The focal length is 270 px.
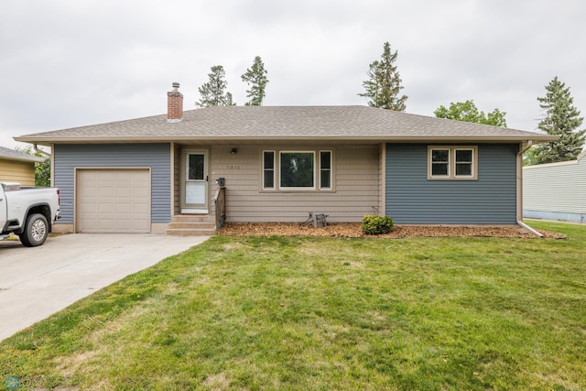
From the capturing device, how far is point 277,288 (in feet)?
11.3

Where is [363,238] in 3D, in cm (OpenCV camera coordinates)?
(184, 112, 699)

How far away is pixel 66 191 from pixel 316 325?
9.14 meters

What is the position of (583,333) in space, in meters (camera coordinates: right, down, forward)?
(2.58, 1.23, 2.40)

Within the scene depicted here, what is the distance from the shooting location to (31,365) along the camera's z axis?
1.89 metres

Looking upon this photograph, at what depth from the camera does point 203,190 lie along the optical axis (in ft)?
28.8

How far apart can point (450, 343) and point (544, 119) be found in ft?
121

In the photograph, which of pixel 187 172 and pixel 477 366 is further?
pixel 187 172

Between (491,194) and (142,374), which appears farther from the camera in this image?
(491,194)

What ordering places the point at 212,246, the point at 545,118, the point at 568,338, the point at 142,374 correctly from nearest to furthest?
the point at 142,374 → the point at 568,338 → the point at 212,246 → the point at 545,118

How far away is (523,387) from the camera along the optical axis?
5.69 ft

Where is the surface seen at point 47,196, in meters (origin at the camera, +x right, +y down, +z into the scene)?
(-5.84, 0.02, 6.40)

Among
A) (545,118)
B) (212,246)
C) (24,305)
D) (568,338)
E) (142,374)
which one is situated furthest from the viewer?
(545,118)

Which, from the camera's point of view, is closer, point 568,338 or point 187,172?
point 568,338

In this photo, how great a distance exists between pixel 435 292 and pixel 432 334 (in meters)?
1.13

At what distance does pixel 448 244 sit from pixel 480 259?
126cm

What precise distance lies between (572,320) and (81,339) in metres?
4.52

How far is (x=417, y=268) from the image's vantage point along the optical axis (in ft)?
14.3

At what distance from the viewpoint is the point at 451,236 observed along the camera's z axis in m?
7.22

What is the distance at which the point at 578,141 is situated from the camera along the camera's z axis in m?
24.6

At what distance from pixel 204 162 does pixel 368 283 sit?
6.87 metres

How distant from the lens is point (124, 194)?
821 centimetres

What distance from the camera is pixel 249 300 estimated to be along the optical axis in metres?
3.06
